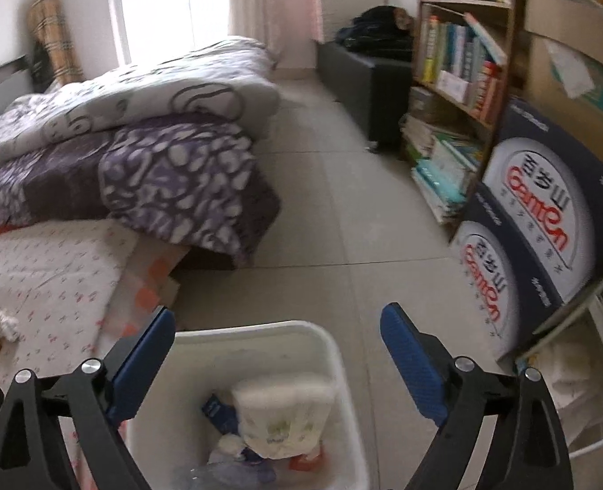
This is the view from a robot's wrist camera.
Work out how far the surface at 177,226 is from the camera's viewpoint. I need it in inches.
Around 17.1 inches
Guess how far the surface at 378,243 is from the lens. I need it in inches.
Around 29.5 inches
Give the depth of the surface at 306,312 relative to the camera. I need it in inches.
Around 23.6 inches
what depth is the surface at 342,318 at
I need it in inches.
Around 23.2 inches
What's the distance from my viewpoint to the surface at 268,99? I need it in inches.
Around 19.8 inches
